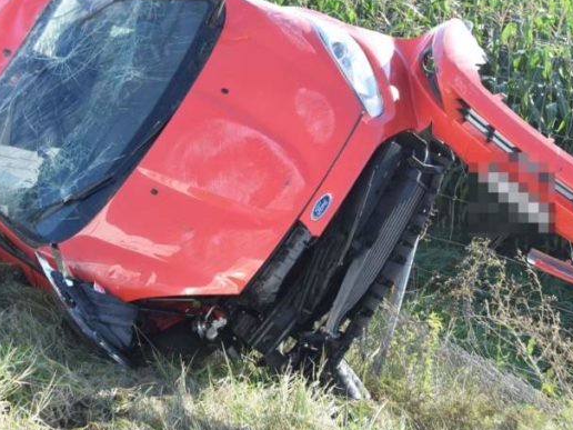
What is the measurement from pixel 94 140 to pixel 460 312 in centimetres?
208

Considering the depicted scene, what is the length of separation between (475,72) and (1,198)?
6.52 feet

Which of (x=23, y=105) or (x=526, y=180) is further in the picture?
(x=23, y=105)

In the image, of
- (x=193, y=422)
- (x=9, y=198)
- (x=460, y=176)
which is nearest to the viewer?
(x=193, y=422)

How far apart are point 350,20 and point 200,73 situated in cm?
342

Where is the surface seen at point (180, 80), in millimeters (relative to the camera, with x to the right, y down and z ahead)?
(-418, -529, 3640)

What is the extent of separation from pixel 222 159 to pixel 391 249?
28.3 inches

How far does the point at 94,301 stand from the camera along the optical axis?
358 centimetres

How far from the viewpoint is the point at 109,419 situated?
3.23 meters

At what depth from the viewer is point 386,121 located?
3.49 m

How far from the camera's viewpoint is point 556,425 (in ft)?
11.4

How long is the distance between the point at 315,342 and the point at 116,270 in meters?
0.82

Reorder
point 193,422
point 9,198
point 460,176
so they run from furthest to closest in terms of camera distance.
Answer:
point 460,176 → point 9,198 → point 193,422

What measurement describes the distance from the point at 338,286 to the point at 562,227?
0.87 m

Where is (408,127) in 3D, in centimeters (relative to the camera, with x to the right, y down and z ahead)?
(47, -34, 361)

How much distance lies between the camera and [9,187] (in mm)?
3863

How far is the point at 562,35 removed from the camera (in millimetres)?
5727

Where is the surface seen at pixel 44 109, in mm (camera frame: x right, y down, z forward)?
(-1021, -445, 3896)

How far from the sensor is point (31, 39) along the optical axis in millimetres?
4143

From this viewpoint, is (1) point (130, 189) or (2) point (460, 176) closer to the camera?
(1) point (130, 189)

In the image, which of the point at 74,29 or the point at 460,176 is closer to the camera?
the point at 74,29

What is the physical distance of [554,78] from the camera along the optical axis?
537 cm

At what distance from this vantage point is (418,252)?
17.3 ft
